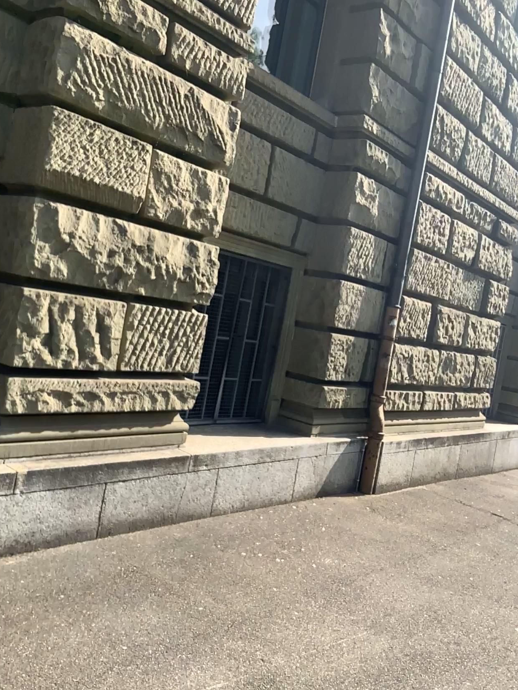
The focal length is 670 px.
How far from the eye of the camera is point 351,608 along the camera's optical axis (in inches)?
160

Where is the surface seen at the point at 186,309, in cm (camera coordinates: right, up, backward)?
(-52, 25, -478)

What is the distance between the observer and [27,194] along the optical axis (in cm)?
383

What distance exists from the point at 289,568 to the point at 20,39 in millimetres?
3650

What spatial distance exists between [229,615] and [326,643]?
20.7 inches

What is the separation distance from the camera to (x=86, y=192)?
392 centimetres

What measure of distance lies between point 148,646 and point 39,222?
7.57 feet

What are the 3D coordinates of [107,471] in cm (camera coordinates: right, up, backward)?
(-96, -81, -428)

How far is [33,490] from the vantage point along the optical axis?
385 cm

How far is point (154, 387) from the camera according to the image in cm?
462

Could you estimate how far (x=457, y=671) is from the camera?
11.7ft

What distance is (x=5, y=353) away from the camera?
12.8ft

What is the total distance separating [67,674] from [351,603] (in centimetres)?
192

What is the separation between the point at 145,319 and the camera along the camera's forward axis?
4.45m

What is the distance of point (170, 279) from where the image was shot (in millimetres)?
4556

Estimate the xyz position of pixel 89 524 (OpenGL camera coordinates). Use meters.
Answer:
(-1.06, -1.12, -4.21)

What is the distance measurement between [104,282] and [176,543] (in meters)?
1.75

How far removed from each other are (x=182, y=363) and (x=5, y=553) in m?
1.70
